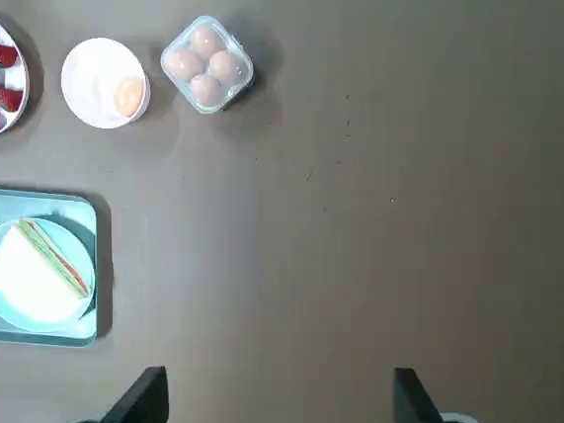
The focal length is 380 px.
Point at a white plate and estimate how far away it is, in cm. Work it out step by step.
Location: (98, 63)
Edges: (66, 102), (140, 65)
Size in pixels = √((140 - 66)² + (102 - 65)²) = 83 px
Real size ≈ 11.9 cm
Depth = focal length × real size / size in pixels = 380 × 11.9 / 83 = 54.5 cm
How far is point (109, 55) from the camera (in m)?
0.544
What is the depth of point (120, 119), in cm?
55.6
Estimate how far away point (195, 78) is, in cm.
51.3
